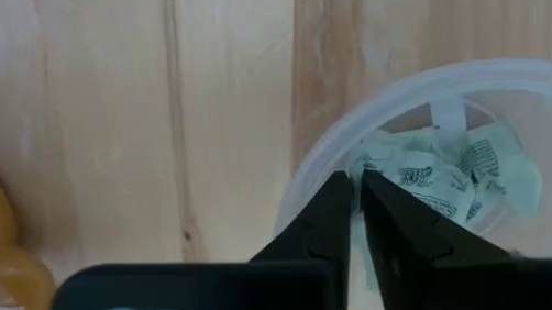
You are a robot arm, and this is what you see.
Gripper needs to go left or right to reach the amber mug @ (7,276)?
left
